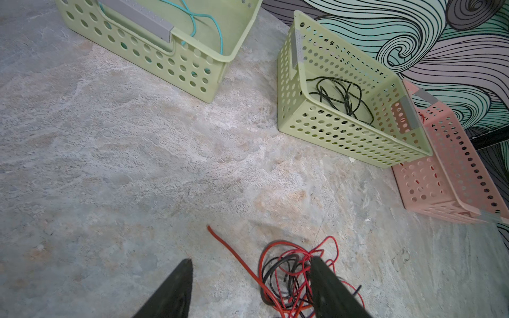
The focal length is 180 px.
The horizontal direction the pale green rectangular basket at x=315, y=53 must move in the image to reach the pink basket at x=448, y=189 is right.
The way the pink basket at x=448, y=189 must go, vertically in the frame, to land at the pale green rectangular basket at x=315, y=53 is up.
